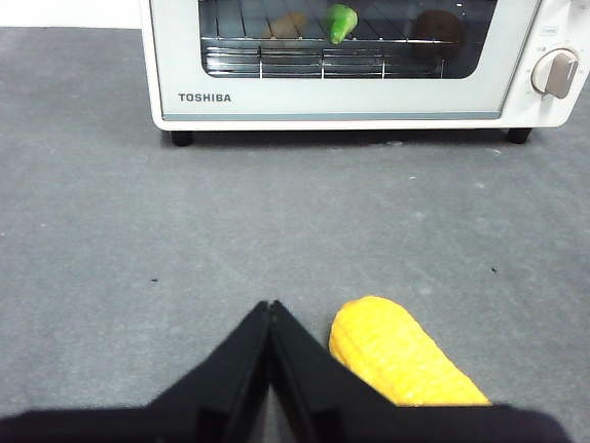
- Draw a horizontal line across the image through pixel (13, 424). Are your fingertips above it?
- Yes.
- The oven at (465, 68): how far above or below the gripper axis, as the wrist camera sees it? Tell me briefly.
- Roughly 5.5 cm up.
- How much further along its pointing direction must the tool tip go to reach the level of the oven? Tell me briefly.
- The oven: 30.3 cm.
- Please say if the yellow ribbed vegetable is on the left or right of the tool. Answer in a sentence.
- I'd say right.
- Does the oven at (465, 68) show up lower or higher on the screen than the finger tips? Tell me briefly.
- The oven at (465, 68) is higher in the image.
